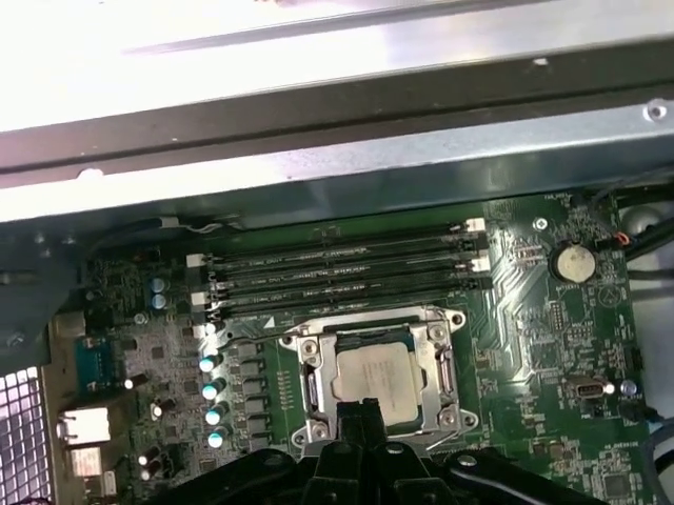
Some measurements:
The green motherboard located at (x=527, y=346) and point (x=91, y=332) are 24 centimeters apart.
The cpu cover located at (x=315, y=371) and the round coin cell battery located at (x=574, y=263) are 15 centimeters apart.
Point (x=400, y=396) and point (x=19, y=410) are 18 centimeters apart.
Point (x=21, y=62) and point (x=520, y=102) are 31 centimeters apart.
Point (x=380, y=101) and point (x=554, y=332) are 20 centimeters apart.
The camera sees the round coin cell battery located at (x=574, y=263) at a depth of 22 centimeters.
